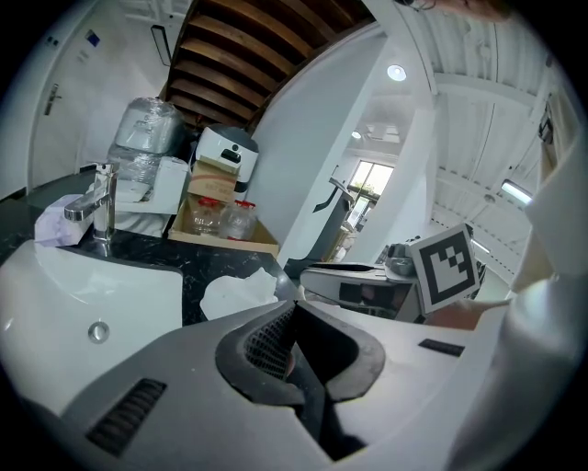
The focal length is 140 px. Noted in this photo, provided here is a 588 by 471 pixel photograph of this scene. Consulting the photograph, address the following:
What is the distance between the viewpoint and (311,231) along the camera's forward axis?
4.180ft

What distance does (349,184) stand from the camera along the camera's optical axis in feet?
21.130

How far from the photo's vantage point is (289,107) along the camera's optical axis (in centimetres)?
119.6

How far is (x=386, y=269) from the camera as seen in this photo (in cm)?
13.9

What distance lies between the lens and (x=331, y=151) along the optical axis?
2.285ft

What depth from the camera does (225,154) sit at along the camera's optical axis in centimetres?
97.5

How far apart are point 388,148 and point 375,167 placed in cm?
111.5

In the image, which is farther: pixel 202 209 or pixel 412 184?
pixel 412 184

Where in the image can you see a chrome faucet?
[103, 199]

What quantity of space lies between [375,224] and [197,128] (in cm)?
263.5

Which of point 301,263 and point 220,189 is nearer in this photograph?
point 220,189

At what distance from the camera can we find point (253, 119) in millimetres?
1622

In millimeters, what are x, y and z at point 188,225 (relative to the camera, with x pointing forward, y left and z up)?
(752, 665, 55)

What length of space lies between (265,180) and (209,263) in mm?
1064

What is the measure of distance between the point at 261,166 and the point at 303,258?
1056 millimetres

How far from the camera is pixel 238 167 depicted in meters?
1.048

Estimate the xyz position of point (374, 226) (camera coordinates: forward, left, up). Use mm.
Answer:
(1276, -801, 79)

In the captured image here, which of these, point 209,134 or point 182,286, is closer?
point 182,286
